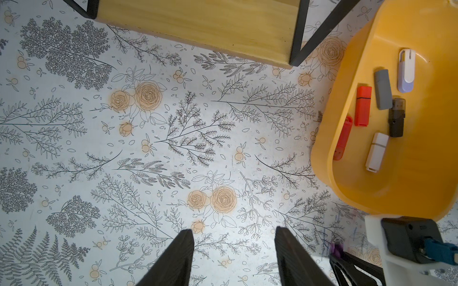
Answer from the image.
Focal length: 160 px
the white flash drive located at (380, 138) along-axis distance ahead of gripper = 0.154 meters.
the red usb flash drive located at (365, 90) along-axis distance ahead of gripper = 0.180 meters.
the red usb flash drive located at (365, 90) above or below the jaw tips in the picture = Above.
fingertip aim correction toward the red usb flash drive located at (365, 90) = Right 0.196 meters, then up 0.046 meters.
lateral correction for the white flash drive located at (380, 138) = Right.
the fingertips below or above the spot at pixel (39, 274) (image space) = Above.
